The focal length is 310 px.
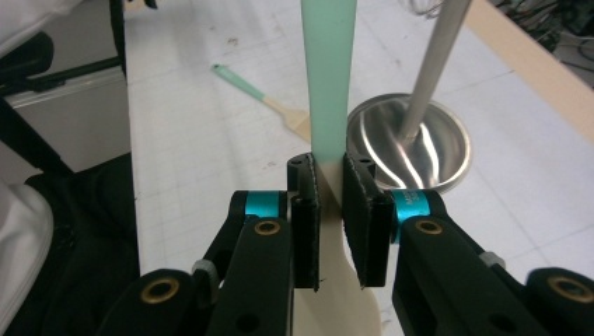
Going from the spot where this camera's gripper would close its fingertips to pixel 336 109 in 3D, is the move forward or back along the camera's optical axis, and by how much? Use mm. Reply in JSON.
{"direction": "back", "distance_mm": 29}

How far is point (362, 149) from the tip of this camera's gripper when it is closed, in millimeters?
251

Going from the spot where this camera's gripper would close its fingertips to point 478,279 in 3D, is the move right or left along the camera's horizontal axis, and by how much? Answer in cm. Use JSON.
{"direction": "right", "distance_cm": 2.3}

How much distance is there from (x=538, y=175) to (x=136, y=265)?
515 mm

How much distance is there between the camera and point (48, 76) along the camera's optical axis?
1402 millimetres

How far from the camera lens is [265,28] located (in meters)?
0.49

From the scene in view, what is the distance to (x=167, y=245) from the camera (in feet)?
1.05

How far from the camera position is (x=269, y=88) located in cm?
42.0

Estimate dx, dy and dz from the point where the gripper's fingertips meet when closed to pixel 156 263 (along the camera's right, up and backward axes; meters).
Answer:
(-0.153, -0.093, -0.199)

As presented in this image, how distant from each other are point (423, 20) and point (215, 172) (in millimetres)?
387

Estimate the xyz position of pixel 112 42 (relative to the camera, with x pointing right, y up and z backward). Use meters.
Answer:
(-0.916, 0.620, -1.503)

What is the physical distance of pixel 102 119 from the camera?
4.121ft

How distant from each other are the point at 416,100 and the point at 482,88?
0.523 ft

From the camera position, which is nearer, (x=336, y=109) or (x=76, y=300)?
(x=336, y=109)

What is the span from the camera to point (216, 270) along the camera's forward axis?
70mm

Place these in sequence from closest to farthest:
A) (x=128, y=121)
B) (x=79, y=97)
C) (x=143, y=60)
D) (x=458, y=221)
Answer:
(x=458, y=221)
(x=143, y=60)
(x=128, y=121)
(x=79, y=97)

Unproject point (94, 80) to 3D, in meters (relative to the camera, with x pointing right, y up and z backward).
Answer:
(-0.922, 0.395, -1.377)

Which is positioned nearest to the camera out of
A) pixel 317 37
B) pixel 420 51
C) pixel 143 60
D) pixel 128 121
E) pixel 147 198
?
pixel 317 37

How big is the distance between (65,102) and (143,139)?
4.147ft

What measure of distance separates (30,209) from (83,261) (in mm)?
101

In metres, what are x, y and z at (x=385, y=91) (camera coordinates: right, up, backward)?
(0.117, 0.099, -0.399)

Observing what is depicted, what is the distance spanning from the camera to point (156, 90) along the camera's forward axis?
437mm

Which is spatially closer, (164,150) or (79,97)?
(164,150)

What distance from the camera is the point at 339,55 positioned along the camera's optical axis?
79 mm

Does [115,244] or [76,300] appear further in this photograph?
[115,244]

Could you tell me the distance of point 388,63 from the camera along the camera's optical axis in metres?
0.42

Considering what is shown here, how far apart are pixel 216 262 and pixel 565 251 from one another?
1.140 ft
